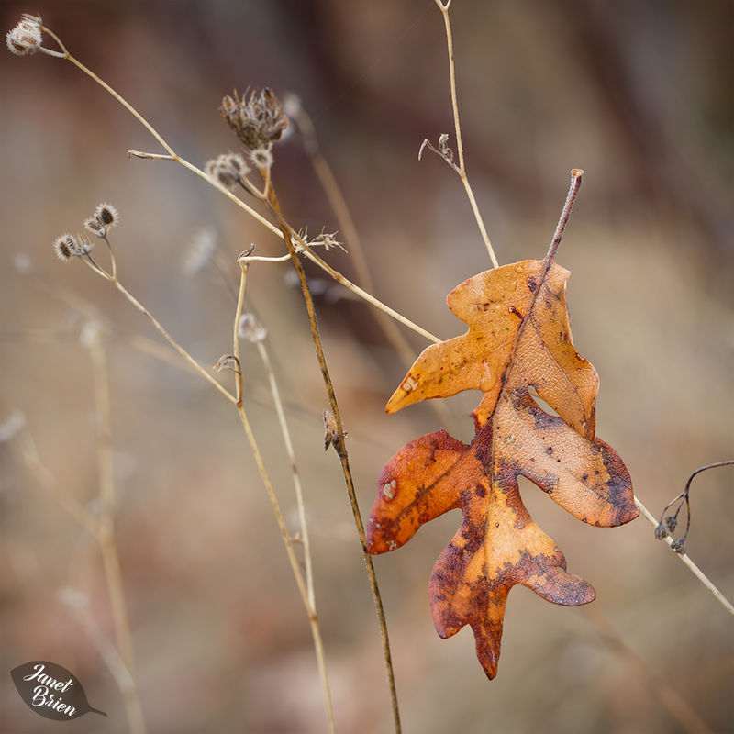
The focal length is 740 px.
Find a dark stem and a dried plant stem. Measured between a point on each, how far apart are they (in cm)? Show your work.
Dark stem: at (564, 214), depth ≈ 12.4 cm
Dried plant stem: at (294, 471), depth ≈ 15.1 cm
Gap in the image plane ≈ 6.7 cm
Depth gap = 15.1 − 12.4 = 2.7 cm
Total distance = √(gap in the image plane² + depth gap²) = √(6.7² + 2.7²) = 7.2 cm
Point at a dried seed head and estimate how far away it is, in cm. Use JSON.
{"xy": [255, 117], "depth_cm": 12.0}
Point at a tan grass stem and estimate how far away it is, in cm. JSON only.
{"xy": [273, 502], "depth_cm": 14.2}
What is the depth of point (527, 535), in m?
0.13
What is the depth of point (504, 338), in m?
0.14
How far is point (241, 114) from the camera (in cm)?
11.8
